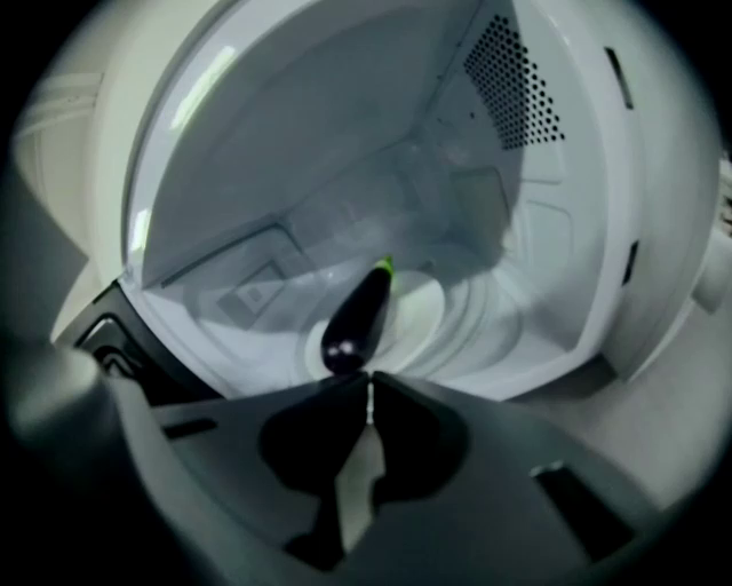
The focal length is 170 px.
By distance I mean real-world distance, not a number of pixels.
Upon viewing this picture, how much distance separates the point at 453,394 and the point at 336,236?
0.965 feet

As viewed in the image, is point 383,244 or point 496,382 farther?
point 383,244

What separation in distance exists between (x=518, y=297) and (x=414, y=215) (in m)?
0.200

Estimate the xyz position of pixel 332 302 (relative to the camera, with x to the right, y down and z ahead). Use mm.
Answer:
(-60, 20, 274)

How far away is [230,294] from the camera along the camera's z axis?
18.8 cm

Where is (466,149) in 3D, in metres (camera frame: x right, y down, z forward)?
(0.077, -0.113, 0.104)

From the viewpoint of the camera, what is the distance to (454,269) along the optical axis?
0.181 m

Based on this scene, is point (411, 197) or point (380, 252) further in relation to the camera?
point (380, 252)

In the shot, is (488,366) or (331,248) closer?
(488,366)

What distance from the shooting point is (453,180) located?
16.2 cm

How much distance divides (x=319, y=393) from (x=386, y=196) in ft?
0.889

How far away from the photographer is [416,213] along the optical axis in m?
0.256

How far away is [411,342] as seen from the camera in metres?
0.134

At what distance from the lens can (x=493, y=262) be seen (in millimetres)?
153

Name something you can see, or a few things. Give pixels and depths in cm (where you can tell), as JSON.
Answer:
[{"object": "eggplant", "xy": [356, 316]}, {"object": "turntable", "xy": [444, 306], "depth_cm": 14.7}, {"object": "microwave", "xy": [536, 218]}]

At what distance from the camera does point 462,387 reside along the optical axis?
88 millimetres

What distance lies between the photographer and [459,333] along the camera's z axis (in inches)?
4.59
